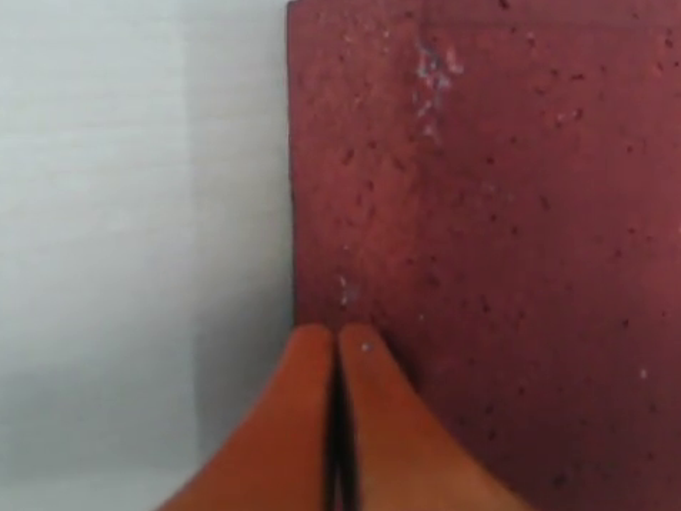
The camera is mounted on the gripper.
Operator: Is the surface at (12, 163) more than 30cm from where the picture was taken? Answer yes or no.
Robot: No.
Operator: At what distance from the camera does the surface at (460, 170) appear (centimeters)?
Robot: 10.1cm.
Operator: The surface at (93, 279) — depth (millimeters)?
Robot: 135mm.
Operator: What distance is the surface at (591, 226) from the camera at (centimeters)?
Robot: 11.5cm.
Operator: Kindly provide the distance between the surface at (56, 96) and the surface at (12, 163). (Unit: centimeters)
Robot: 1.4cm.
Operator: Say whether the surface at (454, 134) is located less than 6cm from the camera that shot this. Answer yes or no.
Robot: No.
